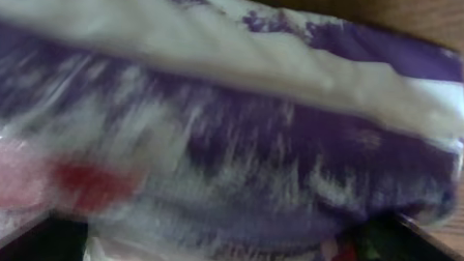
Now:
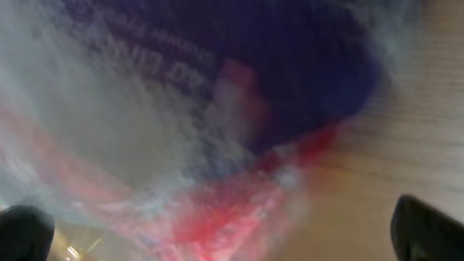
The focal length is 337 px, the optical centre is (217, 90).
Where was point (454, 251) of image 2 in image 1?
on the gripper
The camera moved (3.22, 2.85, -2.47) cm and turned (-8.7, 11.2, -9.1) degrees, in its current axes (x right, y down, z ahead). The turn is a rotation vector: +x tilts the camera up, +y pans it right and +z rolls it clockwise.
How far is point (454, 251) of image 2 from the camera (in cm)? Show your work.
Same point in image 1: it moves with the camera, so can't triangulate
Estimated depth: about 6.8 cm
